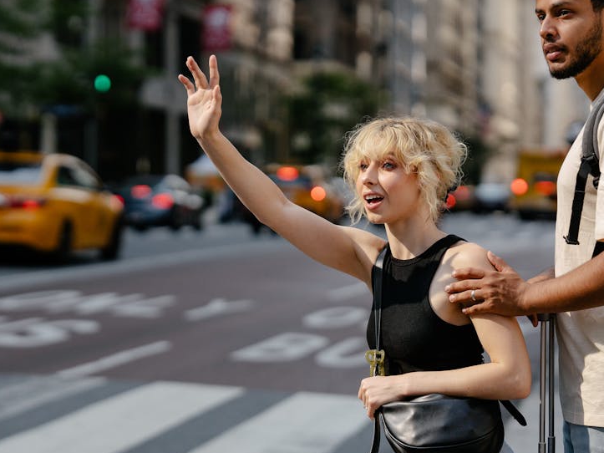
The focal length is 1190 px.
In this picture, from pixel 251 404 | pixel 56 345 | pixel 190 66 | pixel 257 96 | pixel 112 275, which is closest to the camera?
pixel 190 66

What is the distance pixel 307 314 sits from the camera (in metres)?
12.4

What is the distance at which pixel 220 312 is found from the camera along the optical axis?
1242cm

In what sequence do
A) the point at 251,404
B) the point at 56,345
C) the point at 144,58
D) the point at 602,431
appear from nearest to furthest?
the point at 602,431, the point at 251,404, the point at 56,345, the point at 144,58

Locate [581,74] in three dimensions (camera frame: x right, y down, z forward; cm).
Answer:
(63, -34, 269)

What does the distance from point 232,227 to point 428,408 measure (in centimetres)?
3125

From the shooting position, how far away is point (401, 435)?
8.92ft

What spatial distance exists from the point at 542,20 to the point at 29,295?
36.9ft

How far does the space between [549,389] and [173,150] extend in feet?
158

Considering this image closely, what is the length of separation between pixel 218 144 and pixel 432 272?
689 millimetres

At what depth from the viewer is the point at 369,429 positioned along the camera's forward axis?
21.8 ft

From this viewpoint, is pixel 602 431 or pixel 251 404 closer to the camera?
pixel 602 431

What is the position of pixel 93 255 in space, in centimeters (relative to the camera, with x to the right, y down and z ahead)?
(-357, 50, 2044)

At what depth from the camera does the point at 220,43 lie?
4762 cm

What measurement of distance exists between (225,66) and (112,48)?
21.6m

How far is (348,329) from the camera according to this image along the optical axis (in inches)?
441

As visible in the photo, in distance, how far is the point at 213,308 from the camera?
1270 centimetres

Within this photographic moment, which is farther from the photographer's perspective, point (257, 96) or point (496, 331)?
point (257, 96)

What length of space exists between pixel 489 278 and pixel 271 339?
25.7ft

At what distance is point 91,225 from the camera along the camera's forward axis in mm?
18382

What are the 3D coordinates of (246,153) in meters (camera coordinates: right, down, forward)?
(-2.66, -3.47, 56.44)

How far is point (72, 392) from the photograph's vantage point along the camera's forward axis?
7.70m

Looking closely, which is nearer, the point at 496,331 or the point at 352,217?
the point at 496,331
